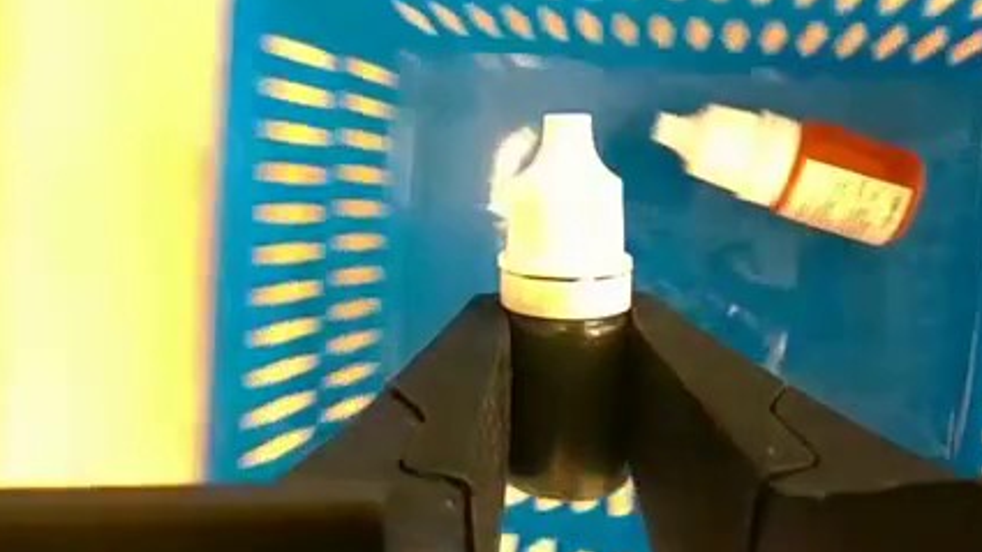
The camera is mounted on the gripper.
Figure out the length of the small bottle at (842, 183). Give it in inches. 2 inches.
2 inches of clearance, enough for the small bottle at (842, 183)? Yes.
